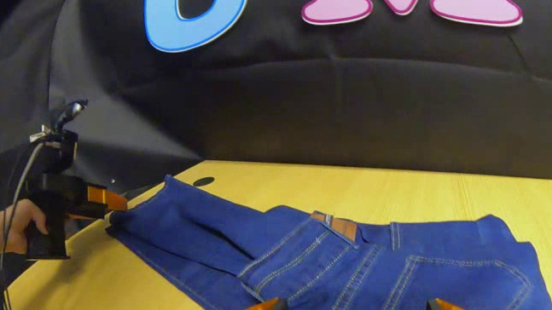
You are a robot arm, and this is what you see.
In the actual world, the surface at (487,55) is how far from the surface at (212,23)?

around 52 centimeters

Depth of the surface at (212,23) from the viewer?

around 51 centimeters

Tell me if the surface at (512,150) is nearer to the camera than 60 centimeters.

yes

